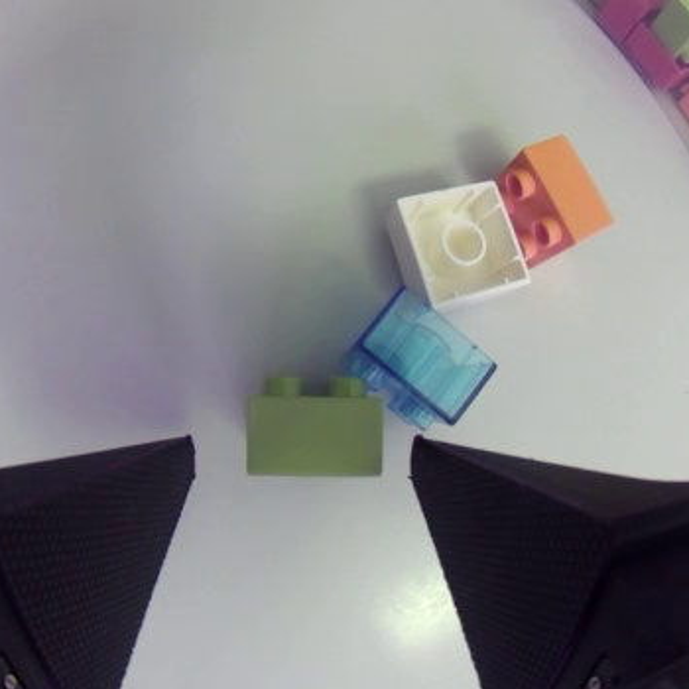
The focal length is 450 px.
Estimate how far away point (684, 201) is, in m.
0.14
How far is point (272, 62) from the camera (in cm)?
14.7
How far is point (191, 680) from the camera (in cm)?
12.0
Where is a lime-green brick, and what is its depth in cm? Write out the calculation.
Pixel: (315, 434)
Edge pixels: (249, 427), (380, 427)
Apparent size = 380 - 249 = 131 px
Physical size ~ 3.1 cm
Distance from the camera = focal length * physical size / apparent size = 450 * 3.1 / 131 = 10.6 cm
